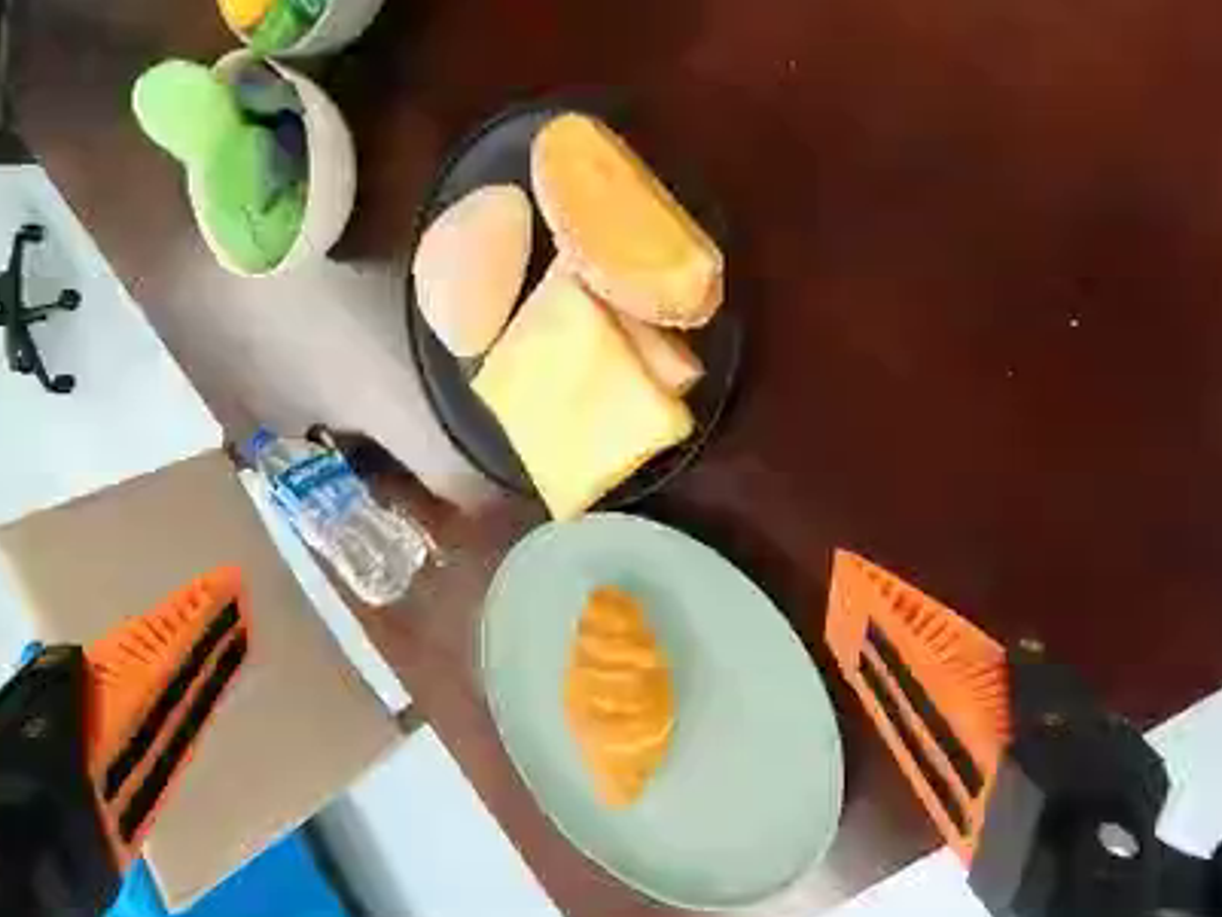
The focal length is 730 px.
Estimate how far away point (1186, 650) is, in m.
0.31
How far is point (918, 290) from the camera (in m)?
0.35
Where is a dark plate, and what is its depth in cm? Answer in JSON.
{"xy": [492, 156], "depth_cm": 48.4}
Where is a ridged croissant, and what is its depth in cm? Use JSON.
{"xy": [620, 705], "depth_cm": 44.6}
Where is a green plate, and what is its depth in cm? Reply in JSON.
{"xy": [735, 814], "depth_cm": 44.5}
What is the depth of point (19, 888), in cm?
9.9
